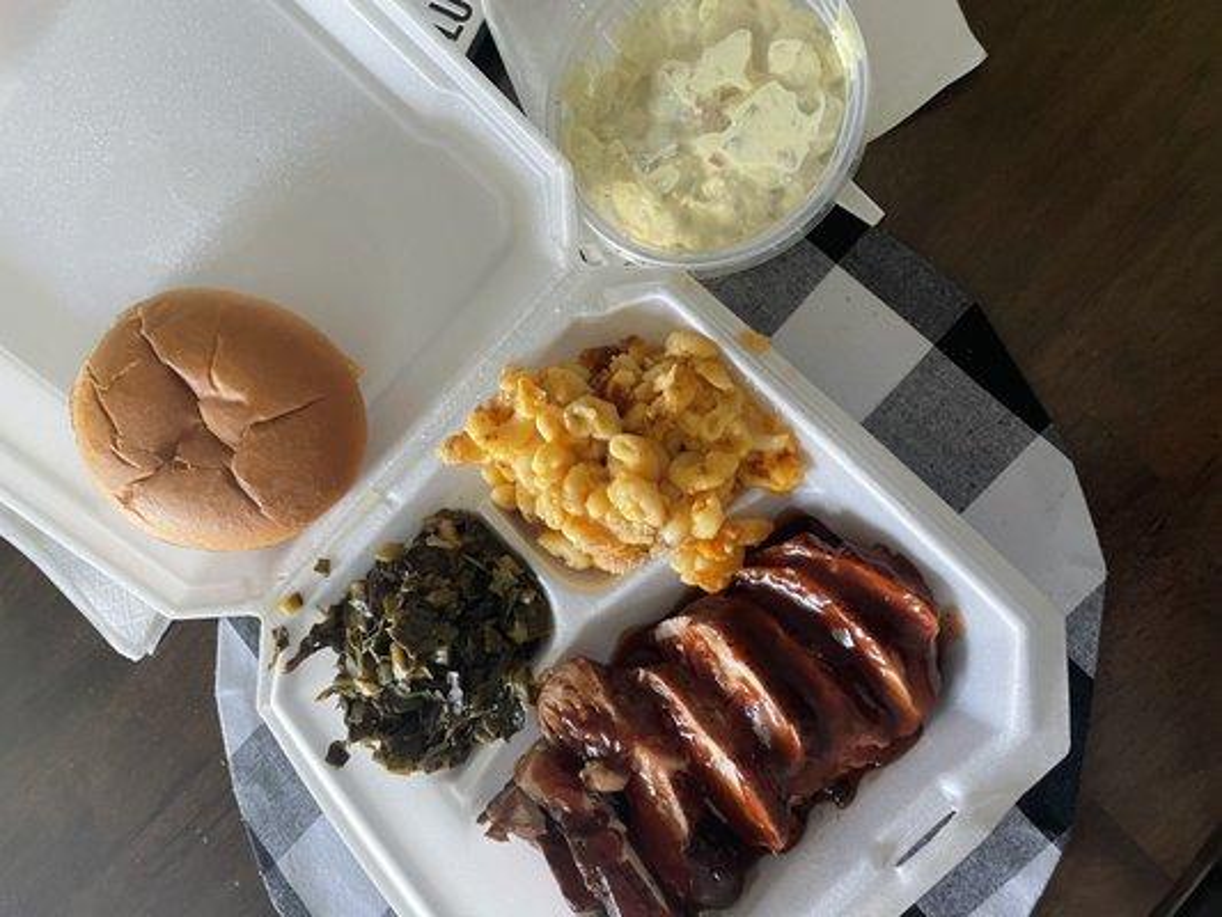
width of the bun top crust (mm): 95
